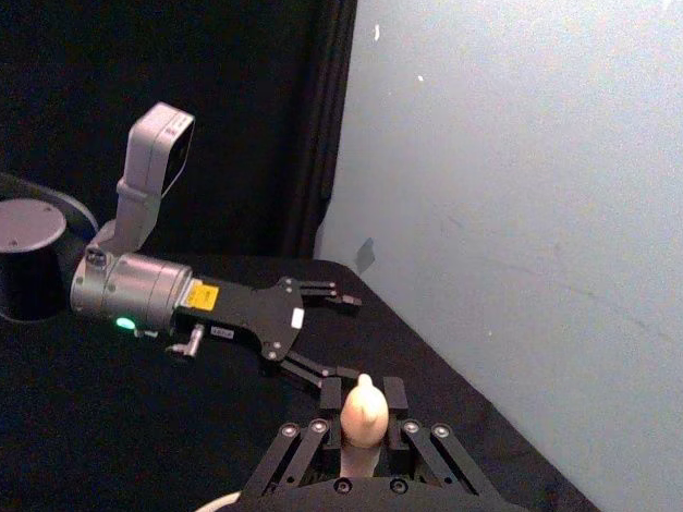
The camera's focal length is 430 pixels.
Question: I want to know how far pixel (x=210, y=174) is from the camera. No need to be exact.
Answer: 36 inches

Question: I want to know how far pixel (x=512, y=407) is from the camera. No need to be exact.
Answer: 20 inches

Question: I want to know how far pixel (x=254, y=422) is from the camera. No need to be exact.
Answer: 16 inches

